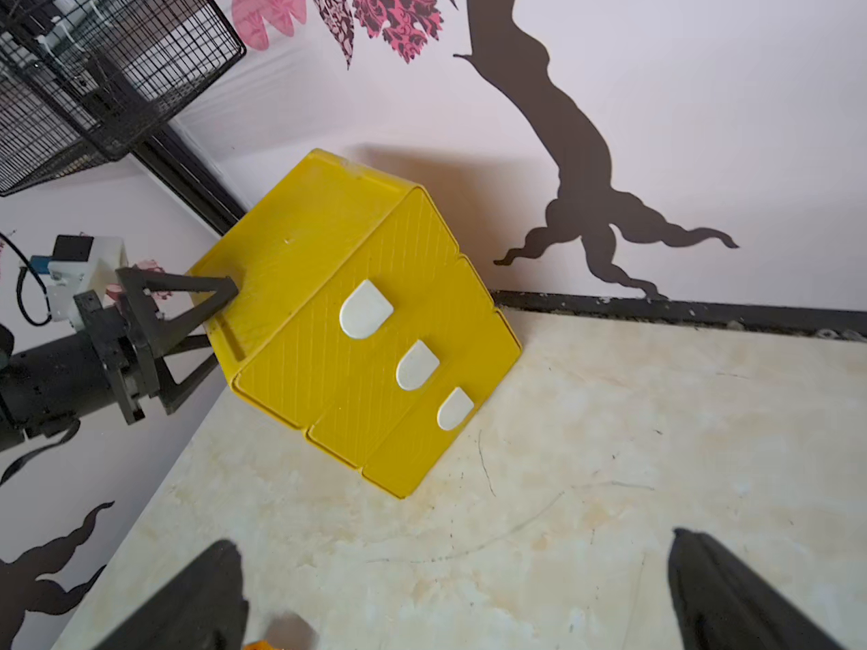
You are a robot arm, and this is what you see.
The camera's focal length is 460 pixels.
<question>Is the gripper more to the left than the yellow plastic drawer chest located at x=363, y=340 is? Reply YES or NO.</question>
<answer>NO</answer>
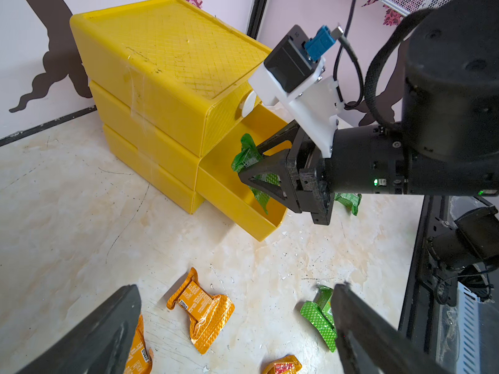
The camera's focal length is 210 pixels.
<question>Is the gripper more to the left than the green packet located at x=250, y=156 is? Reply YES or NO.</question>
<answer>YES</answer>
